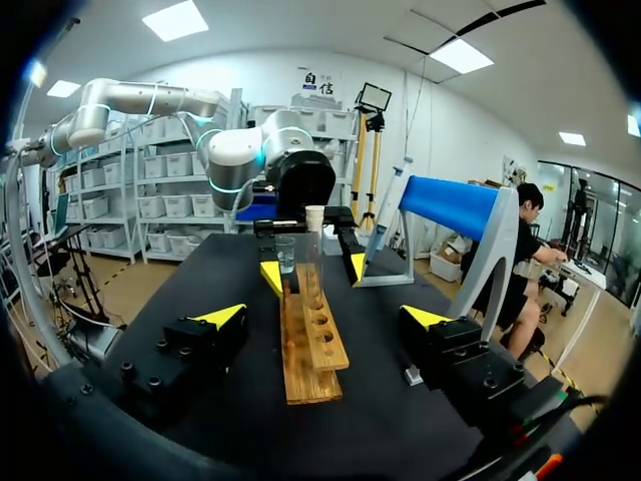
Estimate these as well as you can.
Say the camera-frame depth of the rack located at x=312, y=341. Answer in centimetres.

I'd say 21.0 cm.

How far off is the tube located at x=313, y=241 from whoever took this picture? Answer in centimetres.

24.0 cm, roughly.

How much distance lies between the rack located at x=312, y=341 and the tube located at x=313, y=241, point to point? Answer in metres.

Close to 0.113 m.

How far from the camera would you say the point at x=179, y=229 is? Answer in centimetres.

200.9 cm.

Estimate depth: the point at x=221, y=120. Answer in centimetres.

About 174.8 cm.

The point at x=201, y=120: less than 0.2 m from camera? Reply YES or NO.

NO.

